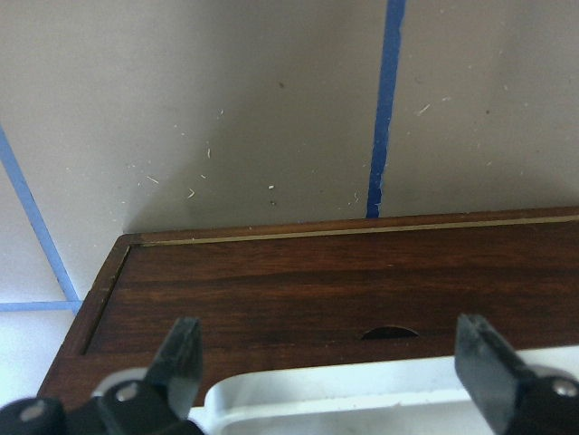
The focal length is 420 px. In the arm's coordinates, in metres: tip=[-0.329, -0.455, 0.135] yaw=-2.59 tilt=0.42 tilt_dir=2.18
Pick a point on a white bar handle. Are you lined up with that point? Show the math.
White bar handle: pixel (362, 400)
Spot straight below the gripper: (311, 150)
Gap right in the image: about 0.018 m
Gap up in the image: about -0.068 m
Image right, in the arm's axes = (cos(yaw), sin(yaw)) = (cos(-2.59), sin(-2.59)) = (-0.852, -0.524)
Image up, in the arm's axes = (-sin(yaw), cos(yaw)) = (0.524, -0.852)
Move = gap right * image right + gap up * image up = 0.018 * (-0.852, -0.524) + (-0.068) * (0.524, -0.852) = (-0.051, 0.049) m
Goal = tip + move = (-0.329, -0.455) + (-0.051, 0.049) = (-0.380, -0.406) m
Distance to move = sqrt((-0.051)^2 + 0.049^2) = 0.071 m
Lined up (within 0.02 m)? 0.071 >= 0.02, so no
